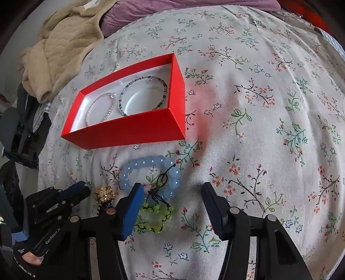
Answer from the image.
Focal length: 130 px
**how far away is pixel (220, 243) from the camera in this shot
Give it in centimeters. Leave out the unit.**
9.7

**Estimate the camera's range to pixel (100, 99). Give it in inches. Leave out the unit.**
6.8

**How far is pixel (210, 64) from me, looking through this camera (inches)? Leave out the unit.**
6.5

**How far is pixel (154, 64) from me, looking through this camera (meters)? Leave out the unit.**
0.142

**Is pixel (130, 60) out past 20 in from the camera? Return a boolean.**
false

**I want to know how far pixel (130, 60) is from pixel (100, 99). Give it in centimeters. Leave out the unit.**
14.8

